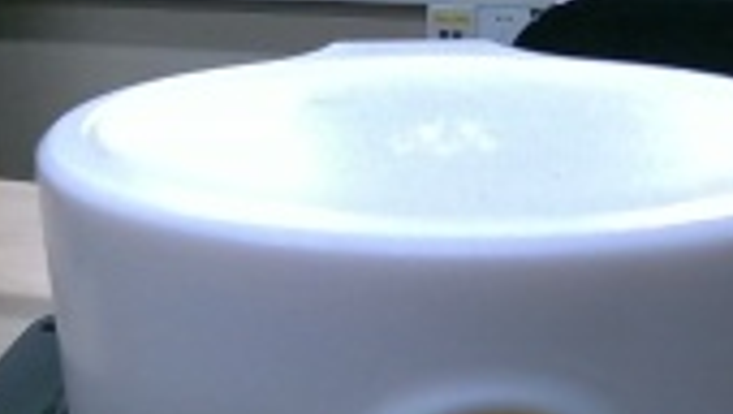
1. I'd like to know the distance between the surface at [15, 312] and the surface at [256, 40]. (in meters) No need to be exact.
1.3
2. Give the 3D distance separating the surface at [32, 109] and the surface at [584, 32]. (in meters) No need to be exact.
1.2
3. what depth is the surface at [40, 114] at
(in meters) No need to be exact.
1.8
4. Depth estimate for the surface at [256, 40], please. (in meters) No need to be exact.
1.7
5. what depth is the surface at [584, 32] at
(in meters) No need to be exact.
0.9
